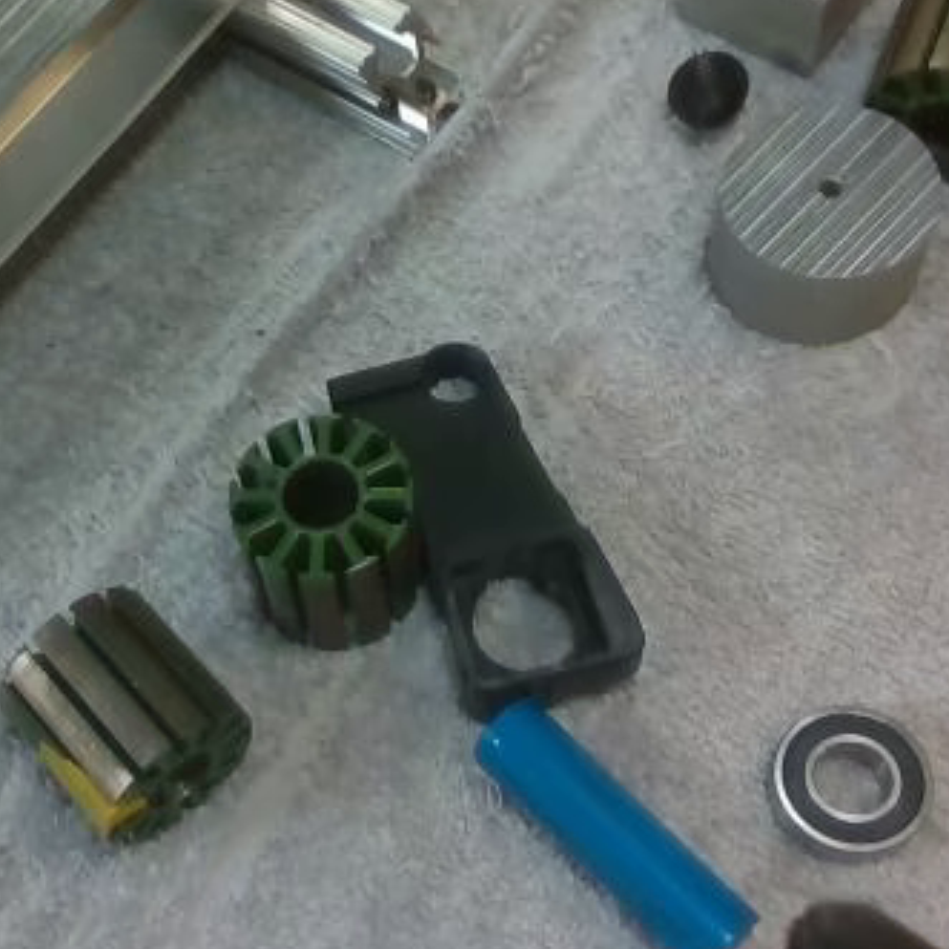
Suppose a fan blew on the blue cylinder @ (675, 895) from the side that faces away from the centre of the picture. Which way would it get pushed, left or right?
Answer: left
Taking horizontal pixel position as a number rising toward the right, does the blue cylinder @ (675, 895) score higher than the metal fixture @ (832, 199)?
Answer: no
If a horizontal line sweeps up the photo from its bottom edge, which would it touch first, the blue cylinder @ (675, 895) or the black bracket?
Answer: the blue cylinder
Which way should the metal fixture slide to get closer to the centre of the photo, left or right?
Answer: left
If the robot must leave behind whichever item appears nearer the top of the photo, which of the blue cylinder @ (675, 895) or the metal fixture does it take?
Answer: the blue cylinder
